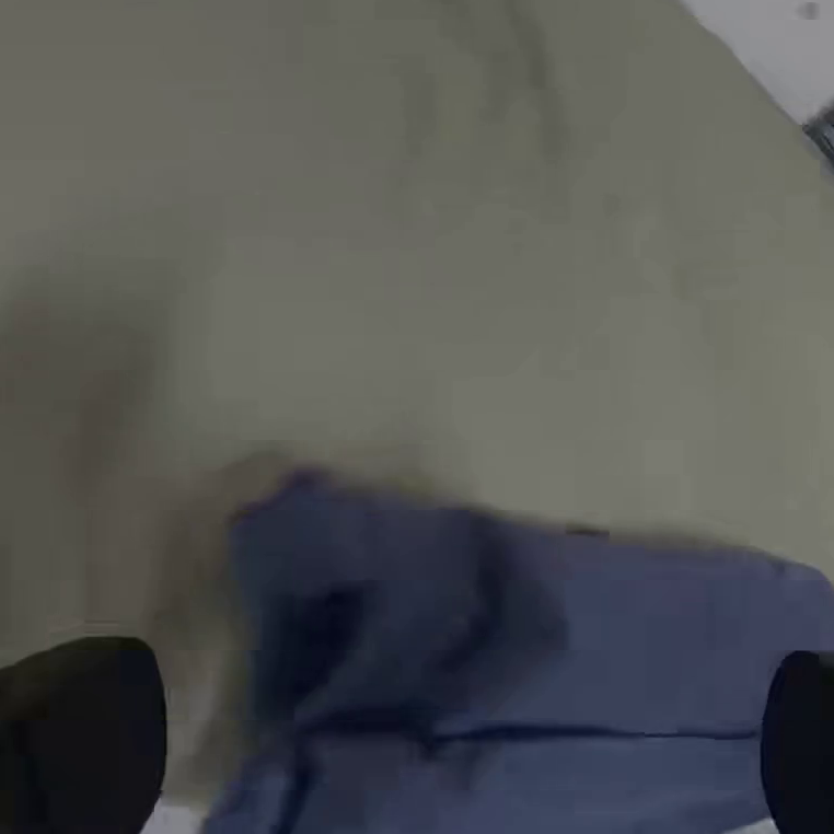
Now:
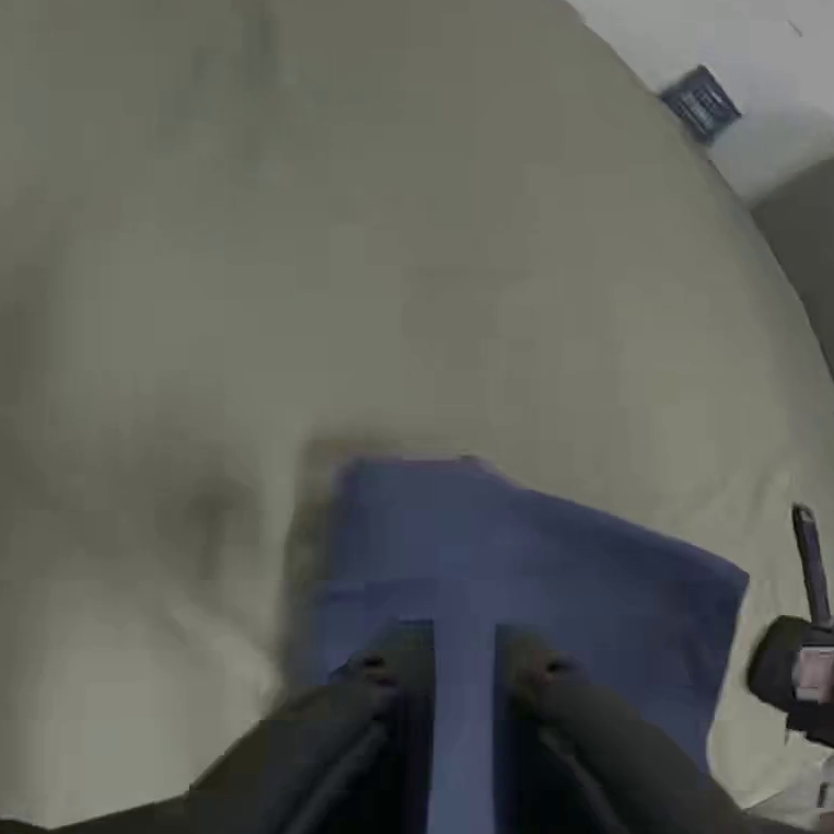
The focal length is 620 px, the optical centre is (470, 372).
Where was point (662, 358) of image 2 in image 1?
out of view
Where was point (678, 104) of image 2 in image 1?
[820, 137]
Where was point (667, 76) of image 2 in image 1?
[809, 109]
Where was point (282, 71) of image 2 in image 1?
[546, 86]
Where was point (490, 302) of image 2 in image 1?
[717, 301]
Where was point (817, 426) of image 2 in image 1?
out of view
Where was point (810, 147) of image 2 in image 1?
out of view
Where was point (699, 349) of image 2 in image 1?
out of view
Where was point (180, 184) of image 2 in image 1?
[497, 170]
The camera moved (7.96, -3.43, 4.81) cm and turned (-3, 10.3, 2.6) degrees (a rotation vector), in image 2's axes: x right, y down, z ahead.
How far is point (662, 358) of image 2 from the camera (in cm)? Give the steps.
In image 1: out of view, so can't triangulate
Depth ≈ 54.5 cm
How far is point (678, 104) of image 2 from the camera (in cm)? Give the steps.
In image 1: (820, 137)
Lens distortion: too large to triangulate
Depth ≈ 125.0 cm
